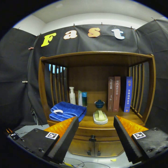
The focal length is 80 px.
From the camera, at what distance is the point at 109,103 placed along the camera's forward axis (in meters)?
0.462

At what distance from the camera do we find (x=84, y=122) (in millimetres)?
361

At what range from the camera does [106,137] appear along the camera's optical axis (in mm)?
288

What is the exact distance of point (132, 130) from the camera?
0.068m

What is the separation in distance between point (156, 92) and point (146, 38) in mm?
925

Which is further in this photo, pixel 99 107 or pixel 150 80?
pixel 99 107

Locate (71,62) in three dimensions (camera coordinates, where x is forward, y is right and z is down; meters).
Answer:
(0.465, -0.083, -0.154)

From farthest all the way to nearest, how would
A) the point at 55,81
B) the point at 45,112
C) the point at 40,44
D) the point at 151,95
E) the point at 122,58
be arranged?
1. the point at 40,44
2. the point at 55,81
3. the point at 45,112
4. the point at 122,58
5. the point at 151,95

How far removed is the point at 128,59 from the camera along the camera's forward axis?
0.325 meters

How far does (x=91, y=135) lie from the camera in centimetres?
30.5

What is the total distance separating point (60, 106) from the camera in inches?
16.79

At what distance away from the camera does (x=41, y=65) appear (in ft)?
1.163

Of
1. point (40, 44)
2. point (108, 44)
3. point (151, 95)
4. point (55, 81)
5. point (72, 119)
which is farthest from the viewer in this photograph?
point (40, 44)

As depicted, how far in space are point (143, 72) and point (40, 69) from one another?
0.552 meters

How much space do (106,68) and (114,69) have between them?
6.4cm

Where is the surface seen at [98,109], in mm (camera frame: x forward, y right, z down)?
(515, 97, 211)

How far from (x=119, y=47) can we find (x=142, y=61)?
31.02 inches

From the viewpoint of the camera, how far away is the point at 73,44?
1027 millimetres

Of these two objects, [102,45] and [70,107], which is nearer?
[70,107]

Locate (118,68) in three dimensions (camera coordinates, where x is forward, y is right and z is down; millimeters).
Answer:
(584, 284, -159)

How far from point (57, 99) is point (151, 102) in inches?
21.89
